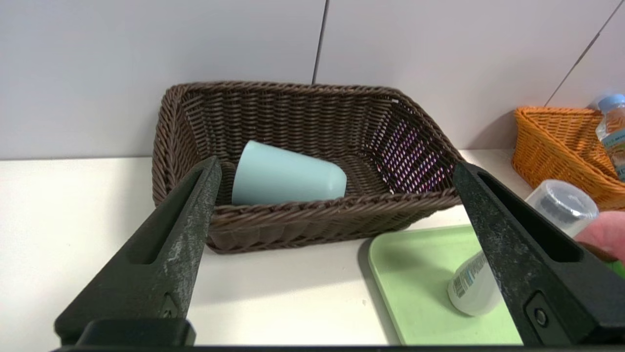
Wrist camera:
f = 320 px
Q1. I'd like to know the distance between the blue-grey cup near (x=287, y=174) and the point at (x=155, y=169). Answer in a sentence.
A1. It's about 11.2 centimeters.

Q2. At what distance from the camera does the point at (x=65, y=241) appear? Answer in a sentence.
A2. It's about 29.9 centimeters away.

Q3. What's the range from the camera to the dark brown basket near (x=302, y=97)? Answer in a sentence.
A3. It's roughly 38.1 centimeters from the lens.

Q4. is the camera less than 48 centimeters away from the blue-grey cup near (x=287, y=174)
True or false?
A4. true

Q5. i need the depth for the point at (x=541, y=73)
Tell me briefly.
A5. Somewhere near 46.1 centimeters.

Q6. 40 centimeters: is the point at (x=204, y=260) farther than that from the camera? True or false?
A6. false

Q7. Compare the point at (x=301, y=116) with the point at (x=155, y=169): which one is closer to the camera? Tell me briefly.
A7. Closer: the point at (x=155, y=169)

